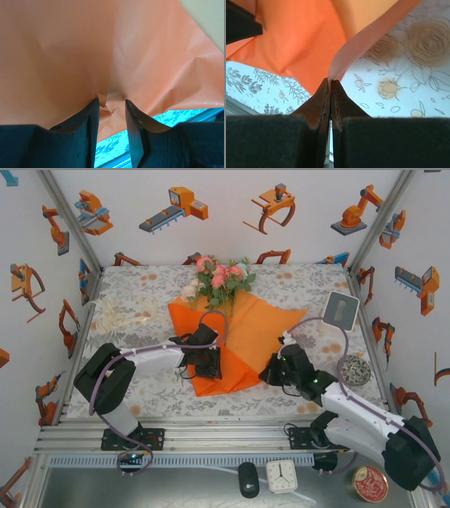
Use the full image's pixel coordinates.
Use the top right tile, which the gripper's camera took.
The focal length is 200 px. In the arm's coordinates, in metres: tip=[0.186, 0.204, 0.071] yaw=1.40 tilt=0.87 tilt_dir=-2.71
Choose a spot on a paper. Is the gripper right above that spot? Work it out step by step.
Paper: pixel (302, 22)
Spot straight below the gripper: (365, 67)
Error right in the image ≈ -0.068 m
Error up in the image ≈ 0.043 m
Image right, in the arm's axes = (cos(yaw), sin(yaw)) = (cos(1.40), sin(1.40)) = (0.170, 0.985)
Image up, in the arm's axes = (-sin(yaw), cos(yaw)) = (-0.985, 0.170)
Move = error right × image right + error up × image up = -0.068 × (0.170, 0.985) + 0.043 × (-0.985, 0.170) = (-0.054, -0.060) m
Target = tip + move = (0.186, 0.204) + (-0.054, -0.060) = (0.132, 0.144) m
Length of the move = √((-0.054)² + (-0.060)²) = 0.081 m
Lined up (within 0.02 m)? 0.081 ≥ 0.02, so no
